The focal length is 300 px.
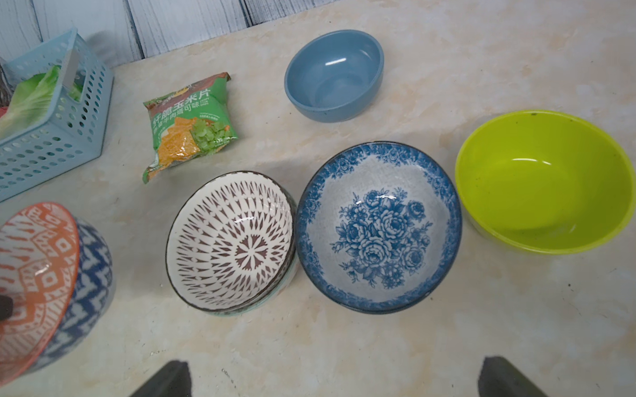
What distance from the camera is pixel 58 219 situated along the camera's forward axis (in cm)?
24.3

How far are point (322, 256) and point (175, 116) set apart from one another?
26.7 centimetres

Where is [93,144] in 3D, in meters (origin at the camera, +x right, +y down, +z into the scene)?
(-0.327, -0.074, 0.450)

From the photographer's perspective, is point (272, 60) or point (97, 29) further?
point (97, 29)

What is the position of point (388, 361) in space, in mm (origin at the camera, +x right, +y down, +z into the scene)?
(55, 118, 236)

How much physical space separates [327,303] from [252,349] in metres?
0.077

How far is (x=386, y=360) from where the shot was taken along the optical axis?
23.7 centimetres

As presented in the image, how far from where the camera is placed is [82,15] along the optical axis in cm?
50.9

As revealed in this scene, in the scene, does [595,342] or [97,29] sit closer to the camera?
[595,342]

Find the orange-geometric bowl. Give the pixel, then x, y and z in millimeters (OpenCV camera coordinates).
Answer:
[20,281], at (-234, 60, 249)

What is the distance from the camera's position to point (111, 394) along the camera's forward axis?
0.978 ft

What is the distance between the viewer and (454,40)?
1.133 feet

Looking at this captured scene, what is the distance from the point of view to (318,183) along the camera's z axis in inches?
9.36

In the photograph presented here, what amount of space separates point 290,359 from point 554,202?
249 mm

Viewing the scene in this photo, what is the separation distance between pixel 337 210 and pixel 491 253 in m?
0.131

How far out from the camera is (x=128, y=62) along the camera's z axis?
0.575m

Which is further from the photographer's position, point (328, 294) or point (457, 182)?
point (457, 182)

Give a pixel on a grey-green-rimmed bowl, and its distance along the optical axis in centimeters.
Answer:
(272, 287), 22.9 centimeters

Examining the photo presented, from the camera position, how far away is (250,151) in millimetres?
370
